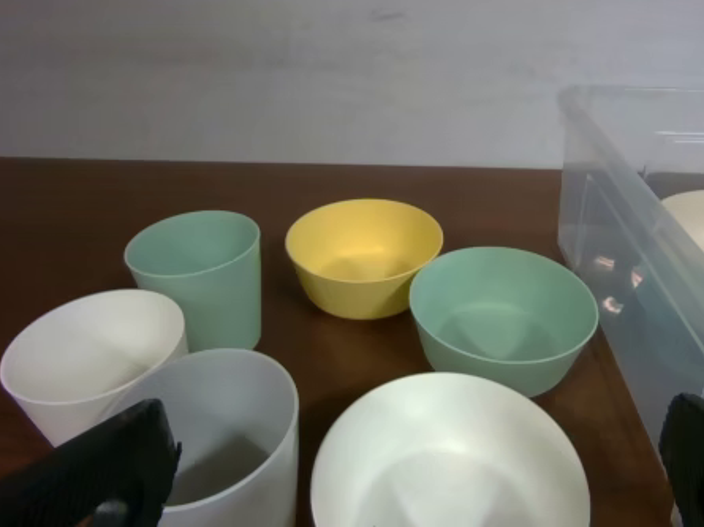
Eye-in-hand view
how far forward must the claw go to be level with the yellow bowl at (364, 241)
(Unit: meters)
Answer: 0.331 meters
Sideways adjustment for the white bowl at (445, 454) in meters?
Answer: 0.012 meters to the right
how far till the fingertips are even with the white bowl at (445, 454)
(Unit: meters)
Answer: 0.126 meters
How far does the arm still need to advance before the fingertips are even with the container at (695, 345) in meters?
Answer: 0.118 meters
For alignment with the container at (695, 345), is a left correction of the hand required?
Answer: no
In the image seen by the wrist camera, must the arm shift upward or downward to aim at the white bowl at (445, 454)?
Answer: down
